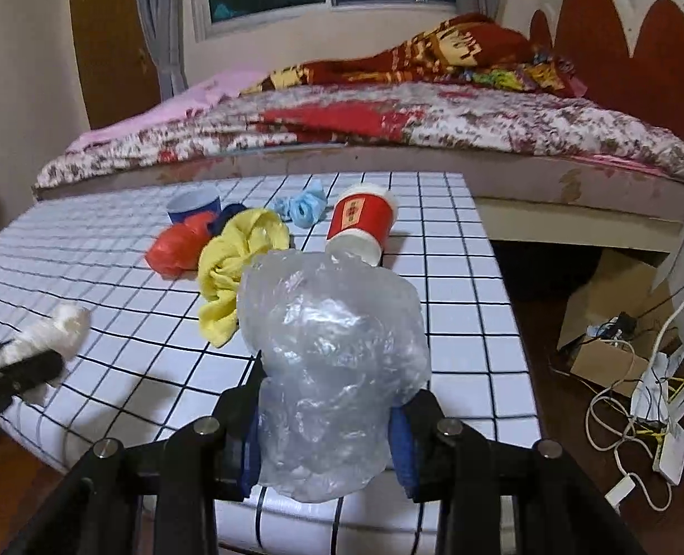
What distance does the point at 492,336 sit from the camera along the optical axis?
255mm

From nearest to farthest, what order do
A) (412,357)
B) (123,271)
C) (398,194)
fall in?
(412,357)
(123,271)
(398,194)

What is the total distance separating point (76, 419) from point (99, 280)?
0.227 metres

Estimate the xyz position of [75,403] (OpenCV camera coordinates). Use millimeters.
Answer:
(-233, 113, 220)

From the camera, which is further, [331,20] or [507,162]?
[331,20]

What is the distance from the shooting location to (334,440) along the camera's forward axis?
3.77 inches

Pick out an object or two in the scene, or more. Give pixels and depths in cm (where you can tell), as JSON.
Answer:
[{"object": "power strip", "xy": [620, 491]}, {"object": "bed", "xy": [377, 123], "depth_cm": 59.8}, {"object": "clear crumpled plastic bag", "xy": [327, 352]}, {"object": "cardboard box", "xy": [606, 313], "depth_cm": 75.6}]

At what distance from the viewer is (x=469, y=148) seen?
56.8cm

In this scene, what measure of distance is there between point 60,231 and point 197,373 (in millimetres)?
559

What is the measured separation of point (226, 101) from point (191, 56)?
3.581 feet

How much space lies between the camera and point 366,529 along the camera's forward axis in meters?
0.151

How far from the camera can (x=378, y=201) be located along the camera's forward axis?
336 millimetres

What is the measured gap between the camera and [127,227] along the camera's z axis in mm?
496

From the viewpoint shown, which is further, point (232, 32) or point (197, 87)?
point (232, 32)

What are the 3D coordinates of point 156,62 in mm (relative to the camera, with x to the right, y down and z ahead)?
(-1177, -1386, 1641)

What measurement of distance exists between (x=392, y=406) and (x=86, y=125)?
3.167m

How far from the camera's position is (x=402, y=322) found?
9.8 centimetres

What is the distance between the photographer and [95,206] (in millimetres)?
602
